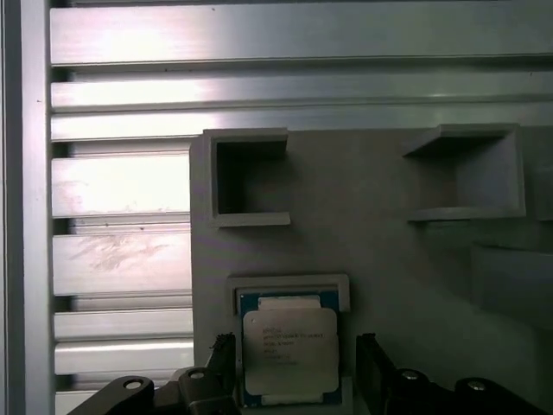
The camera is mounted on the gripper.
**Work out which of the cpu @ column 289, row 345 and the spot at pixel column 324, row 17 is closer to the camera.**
Of the cpu @ column 289, row 345 and the spot at pixel column 324, row 17, the camera is closer to the cpu @ column 289, row 345.

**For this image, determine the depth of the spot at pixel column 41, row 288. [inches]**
The photo places the spot at pixel column 41, row 288 at a depth of 6.9 in.

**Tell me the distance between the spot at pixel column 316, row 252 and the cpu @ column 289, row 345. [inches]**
The 3D distance between the spot at pixel column 316, row 252 and the cpu @ column 289, row 345 comes to 1.8 in.

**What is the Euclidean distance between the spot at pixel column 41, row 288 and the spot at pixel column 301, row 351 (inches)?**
The distance separating the spot at pixel column 41, row 288 and the spot at pixel column 301, row 351 is roughly 5.3 in.

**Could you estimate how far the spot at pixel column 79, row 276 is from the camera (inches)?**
The distance from the camera to the spot at pixel column 79, row 276 is 6.9 in.

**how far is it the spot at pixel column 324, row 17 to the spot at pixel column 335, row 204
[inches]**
The segment joining the spot at pixel column 324, row 17 and the spot at pixel column 335, row 204 has a length of 4.0 in.

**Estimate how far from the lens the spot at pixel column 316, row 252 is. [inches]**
The distance from the camera to the spot at pixel column 316, row 252 comes out to 6.7 in.

